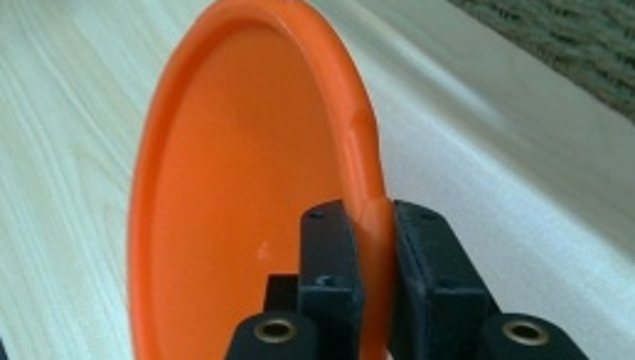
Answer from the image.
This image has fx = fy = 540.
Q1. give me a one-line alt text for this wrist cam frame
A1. A black gripper pinches the rim of a round orange dish above a light wood-grain surface.

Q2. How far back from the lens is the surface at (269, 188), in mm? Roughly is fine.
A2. Around 179 millimetres.

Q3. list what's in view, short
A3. Orange dish, black gripper fingers, light wood-grain surface, pale strip, dark greenish textured area.

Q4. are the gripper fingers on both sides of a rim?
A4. Yes, one on each side.

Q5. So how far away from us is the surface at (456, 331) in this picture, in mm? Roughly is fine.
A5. The surface at (456, 331) sits about 72 millimetres away.

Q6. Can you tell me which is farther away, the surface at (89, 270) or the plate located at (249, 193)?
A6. The surface at (89, 270), it's more distant.

